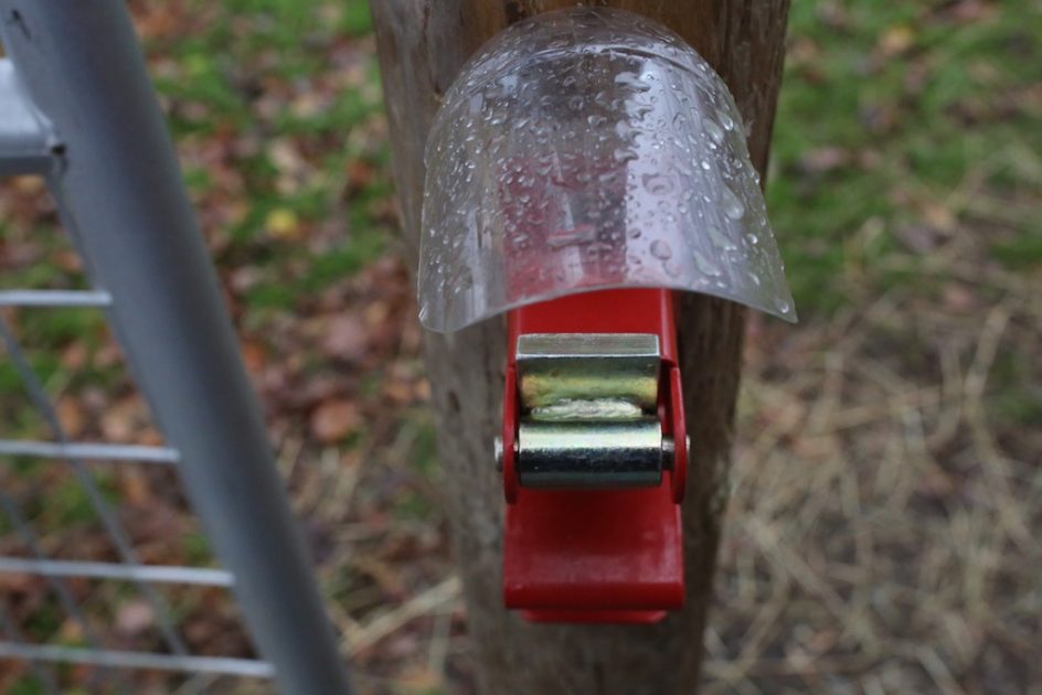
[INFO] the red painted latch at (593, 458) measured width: 4.9 centimeters
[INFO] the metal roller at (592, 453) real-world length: 3.9 centimeters
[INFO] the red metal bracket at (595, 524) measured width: 5.2 centimeters
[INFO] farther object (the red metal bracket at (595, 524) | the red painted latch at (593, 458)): the red metal bracket
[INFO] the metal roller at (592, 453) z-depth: 38.4 centimeters
